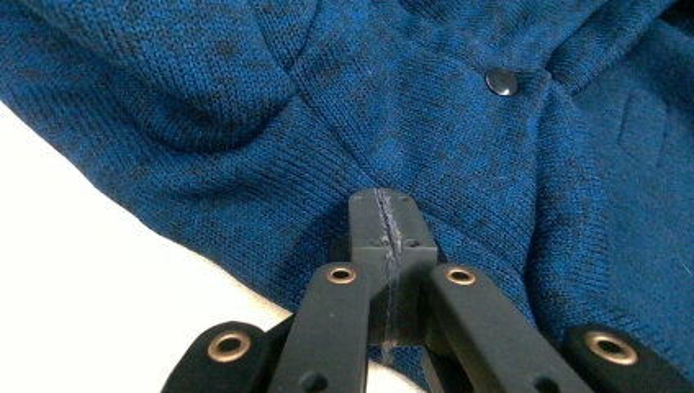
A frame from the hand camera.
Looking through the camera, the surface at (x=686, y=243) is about 0.135 metres away.
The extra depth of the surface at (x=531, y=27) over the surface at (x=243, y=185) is 0.044 metres.
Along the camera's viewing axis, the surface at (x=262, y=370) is 0.052 metres out.
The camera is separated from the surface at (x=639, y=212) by 0.135 metres.
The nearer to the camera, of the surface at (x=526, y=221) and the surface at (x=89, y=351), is the surface at (x=89, y=351).
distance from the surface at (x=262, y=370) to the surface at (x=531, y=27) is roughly 0.176 metres
